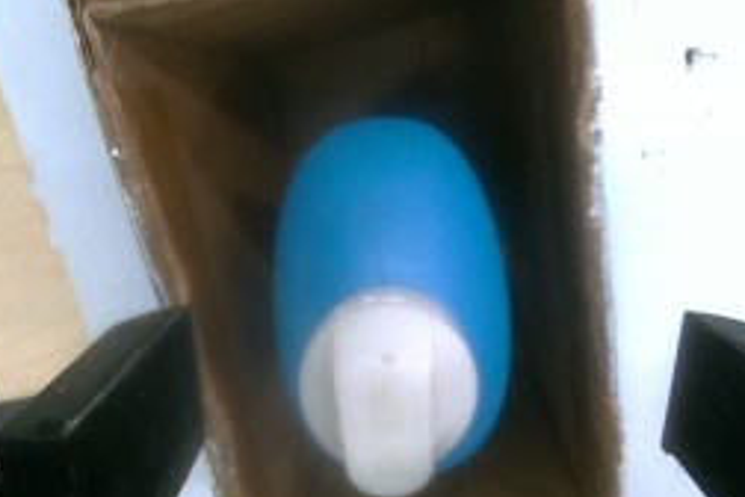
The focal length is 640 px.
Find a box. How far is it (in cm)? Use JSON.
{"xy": [288, 78], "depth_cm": 27.8}
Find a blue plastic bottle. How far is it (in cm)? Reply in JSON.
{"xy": [388, 261], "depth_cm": 12.6}
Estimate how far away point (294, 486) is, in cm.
20.1
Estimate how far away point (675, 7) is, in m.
0.261
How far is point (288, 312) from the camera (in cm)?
13.6
